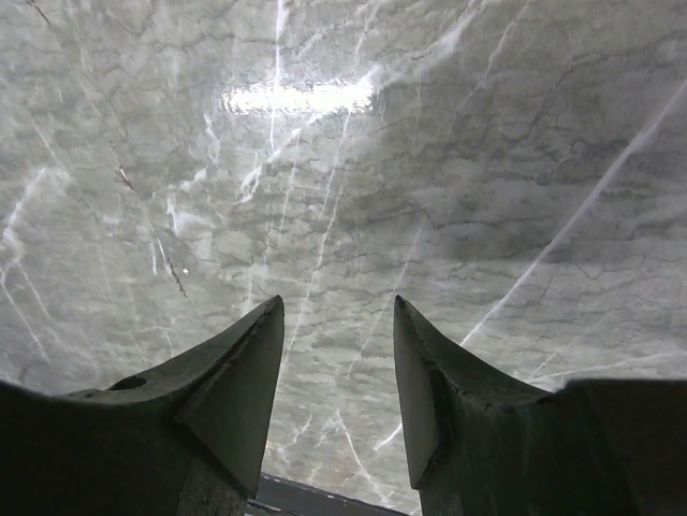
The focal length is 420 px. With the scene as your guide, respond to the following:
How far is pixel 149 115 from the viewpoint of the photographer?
159 millimetres

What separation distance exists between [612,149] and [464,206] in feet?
0.15

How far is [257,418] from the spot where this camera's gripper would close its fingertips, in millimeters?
49

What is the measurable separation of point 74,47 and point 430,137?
0.428 feet

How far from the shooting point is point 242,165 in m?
0.16

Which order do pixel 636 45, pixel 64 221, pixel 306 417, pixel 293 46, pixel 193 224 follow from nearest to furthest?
pixel 636 45
pixel 293 46
pixel 193 224
pixel 64 221
pixel 306 417

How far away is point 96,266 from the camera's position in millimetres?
240

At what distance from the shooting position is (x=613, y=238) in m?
0.14

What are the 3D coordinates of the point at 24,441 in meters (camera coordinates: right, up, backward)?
(-0.030, -0.017, -0.038)

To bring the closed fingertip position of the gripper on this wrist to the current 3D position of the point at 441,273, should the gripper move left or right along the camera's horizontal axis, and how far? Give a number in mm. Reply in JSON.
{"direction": "right", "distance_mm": 41}

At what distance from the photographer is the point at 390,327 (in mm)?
198

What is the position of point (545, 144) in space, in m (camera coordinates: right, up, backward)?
(0.057, 0.033, -0.123)

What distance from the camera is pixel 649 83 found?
10.6cm

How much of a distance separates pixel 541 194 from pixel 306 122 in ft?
0.26

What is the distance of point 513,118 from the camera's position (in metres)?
0.12

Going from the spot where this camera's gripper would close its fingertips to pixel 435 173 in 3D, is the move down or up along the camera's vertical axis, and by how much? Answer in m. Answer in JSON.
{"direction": "up", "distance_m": 0.046}

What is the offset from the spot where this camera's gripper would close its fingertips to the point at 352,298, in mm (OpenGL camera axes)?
(6, -1, -43)

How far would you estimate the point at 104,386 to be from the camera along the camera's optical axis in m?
0.36

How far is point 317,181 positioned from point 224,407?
9.3 cm

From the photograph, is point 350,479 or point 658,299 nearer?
point 658,299

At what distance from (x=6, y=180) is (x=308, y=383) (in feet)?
0.63

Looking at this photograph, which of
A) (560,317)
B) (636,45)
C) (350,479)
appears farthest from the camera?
(350,479)

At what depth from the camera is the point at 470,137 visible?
12.8 cm

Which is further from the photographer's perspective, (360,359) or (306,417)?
(306,417)

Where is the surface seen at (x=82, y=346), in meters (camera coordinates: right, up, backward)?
(-0.208, -0.070, -0.323)

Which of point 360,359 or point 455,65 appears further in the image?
point 360,359

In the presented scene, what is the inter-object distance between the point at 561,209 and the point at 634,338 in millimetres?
66
